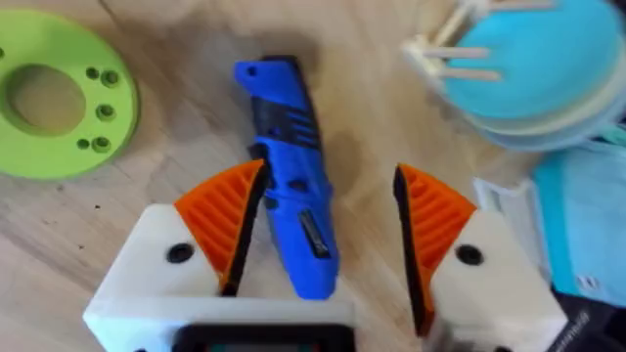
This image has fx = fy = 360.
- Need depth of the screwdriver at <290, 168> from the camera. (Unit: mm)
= 249
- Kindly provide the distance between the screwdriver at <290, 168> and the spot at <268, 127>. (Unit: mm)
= 32
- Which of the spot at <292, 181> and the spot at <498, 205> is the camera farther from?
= spot at <498, 205>
